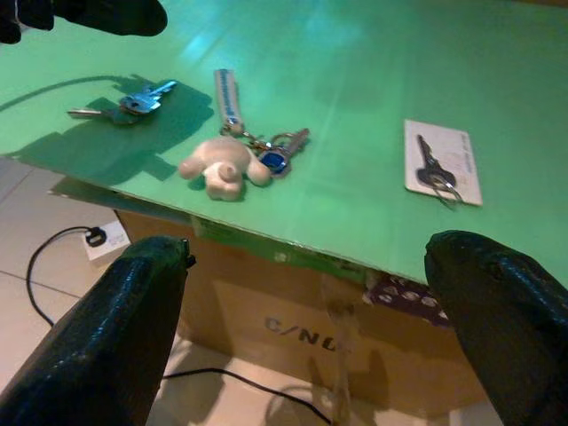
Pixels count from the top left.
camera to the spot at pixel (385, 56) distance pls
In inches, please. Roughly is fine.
14
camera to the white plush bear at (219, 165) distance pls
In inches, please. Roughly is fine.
8
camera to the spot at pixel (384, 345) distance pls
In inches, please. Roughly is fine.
17
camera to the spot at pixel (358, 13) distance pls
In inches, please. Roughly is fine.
16
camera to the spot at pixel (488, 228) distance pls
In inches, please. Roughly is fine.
9
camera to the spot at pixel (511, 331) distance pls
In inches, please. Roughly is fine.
3
